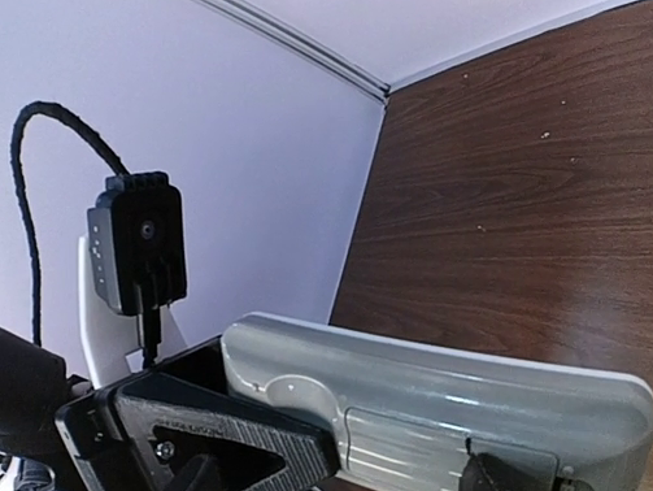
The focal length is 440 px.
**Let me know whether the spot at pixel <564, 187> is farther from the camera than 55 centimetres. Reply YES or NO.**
NO

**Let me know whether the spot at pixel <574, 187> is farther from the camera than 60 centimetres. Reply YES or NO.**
NO

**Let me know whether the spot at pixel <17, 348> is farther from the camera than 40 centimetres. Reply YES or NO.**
NO

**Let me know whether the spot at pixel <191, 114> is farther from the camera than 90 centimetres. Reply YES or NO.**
NO

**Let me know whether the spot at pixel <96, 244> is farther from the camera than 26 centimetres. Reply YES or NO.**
NO

